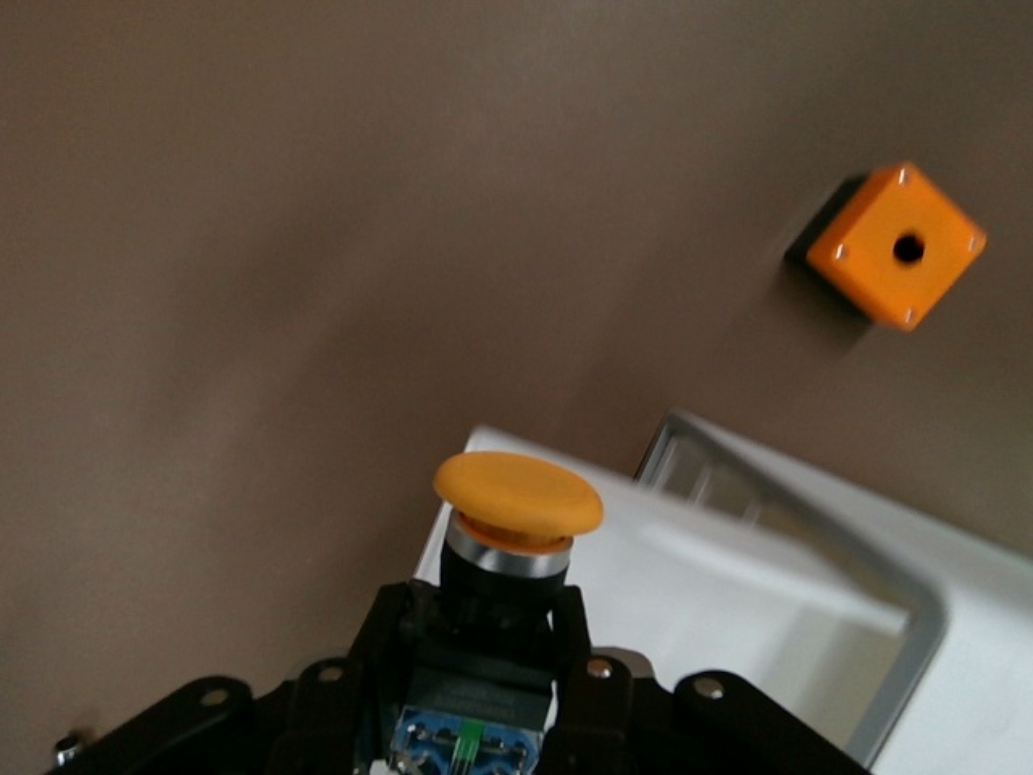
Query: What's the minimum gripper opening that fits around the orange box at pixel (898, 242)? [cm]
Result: 8.4 cm
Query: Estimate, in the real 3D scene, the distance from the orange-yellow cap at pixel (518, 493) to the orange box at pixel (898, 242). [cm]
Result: 37.4 cm
